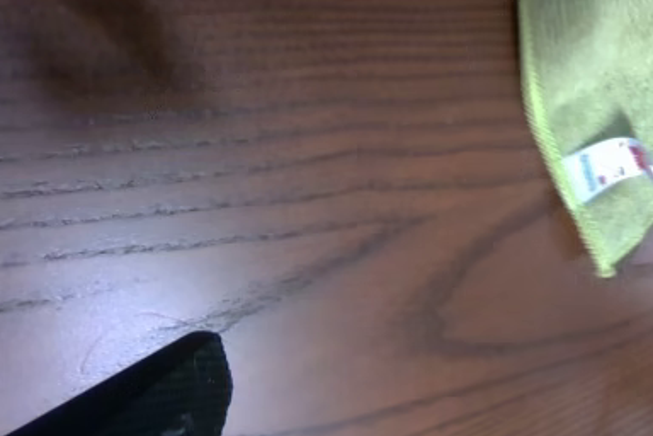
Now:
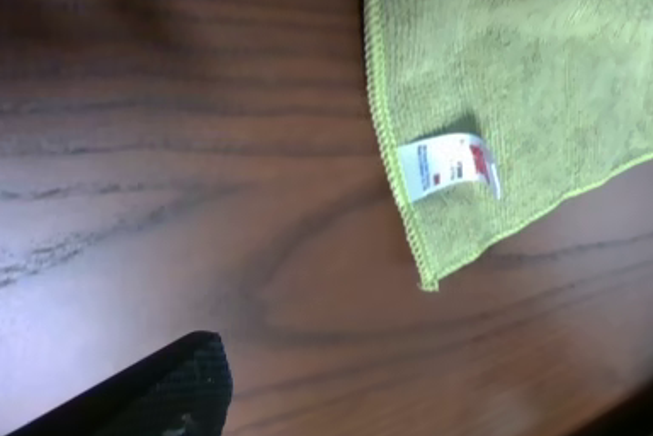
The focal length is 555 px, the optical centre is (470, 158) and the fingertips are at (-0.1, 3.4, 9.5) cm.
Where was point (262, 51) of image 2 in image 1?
[441, 100]
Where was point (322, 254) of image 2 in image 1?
[492, 270]
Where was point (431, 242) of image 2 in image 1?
[603, 235]
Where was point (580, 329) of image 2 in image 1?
out of view
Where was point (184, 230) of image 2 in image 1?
[386, 258]
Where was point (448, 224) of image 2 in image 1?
[617, 217]
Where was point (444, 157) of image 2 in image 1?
[606, 160]
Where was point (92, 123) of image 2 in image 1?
[312, 174]
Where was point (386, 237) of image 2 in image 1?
[551, 247]
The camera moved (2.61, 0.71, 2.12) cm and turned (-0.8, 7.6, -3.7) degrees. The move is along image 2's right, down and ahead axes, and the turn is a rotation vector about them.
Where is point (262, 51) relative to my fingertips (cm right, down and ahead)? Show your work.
In image 1: (441, 100)
Lens distortion: small
With the camera's turn undone = (441, 100) rotated by (0.8, -7.6, 3.7) degrees = (370, 87)
Parallax in x = 370 - 262 = 108 px
Pixels from centre = 370 - 470 = -100 px
Depth = (focal length * move right - pixels from centre * move ahead) / parallax = (555 * 2.61 - (-100) * 2.12) / 108 = (1448.55 - (-212)) / 108 = 1660.55 / 108 = 15.4 cm
Right of the camera = (x - centre x) * depth / focal length = (262 - 470) * 15.4 / 555 = -5.8 cm
Down from the camera = (y - centre y) * depth / focal length = (51 - 158) * 15.4 / 555 = -3.0 cm
From the fingertips = (right, down, depth) - fingertips = (-5.8, -3.0, 15.4) - (-0.1, 3.4, 9.5) = (-5.7, -6.4, 5.9) cm
Between the fingers? no
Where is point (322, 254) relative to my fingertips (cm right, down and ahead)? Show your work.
In image 1: (492, 270)
Lens distortion: small
With the camera's turn undone = (492, 270) rotated by (0.8, -7.6, 3.7) degrees = (411, 261)
Parallax in x = 411 - 322 = 89 px
Pixels from centre = 411 - 470 = -59 px
Depth = (focal length * move right - pixels from centre * move ahead) / parallax = (555 * 2.61 - (-59) * 2.12) / 89 = (1448.55 - (-125.08)) / 89 = 1573.63 / 89 = 17.7 cm
Right of the camera = (x - centre x) * depth / focal length = (322 - 470) * 17.7 / 555 = -4.7 cm
Down from the camera = (y - centre y) * depth / focal length = (254 - 158) * 17.7 / 555 = 3.1 cm
From the fingertips = (right, down, depth) - fingertips = (-4.7, 3.1, 17.7) - (-0.1, 3.4, 9.5) = (-4.6, -0.3, 8.2) cm
Between the fingers? no
